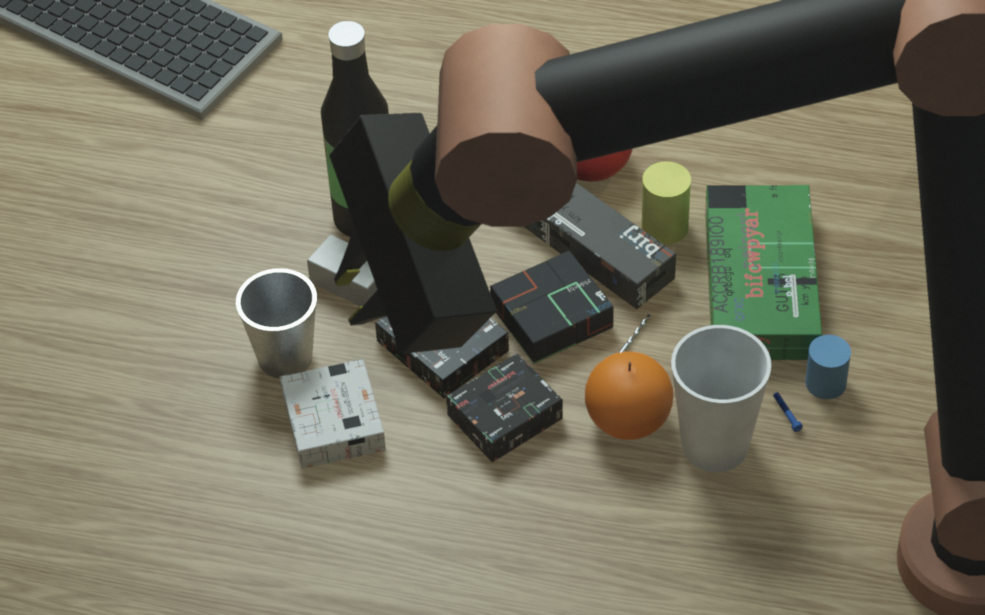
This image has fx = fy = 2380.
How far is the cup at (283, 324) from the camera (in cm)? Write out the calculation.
Actual span ~ 9.2 cm
Edge pixels: (267, 271), (298, 371)
Span in the image = sqrt((298 - 267)**2 + (371 - 271)**2) = 105 px
Depth = focal length * actual span / span in the image = 2380 * 9.2 / 105 = 208.5 cm
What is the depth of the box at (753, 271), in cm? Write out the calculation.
Actual span ~ 9.5 cm
Edge pixels: (708, 274), (815, 269)
Span in the image = sqrt((815 - 708)**2 + (274 - 269)**2) = 107 px
Depth = focal length * actual span / span in the image = 2380 * 9.5 / 107 = 211.3 cm
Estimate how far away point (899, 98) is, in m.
2.278
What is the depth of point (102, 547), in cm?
197.3
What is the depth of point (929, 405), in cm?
204.2
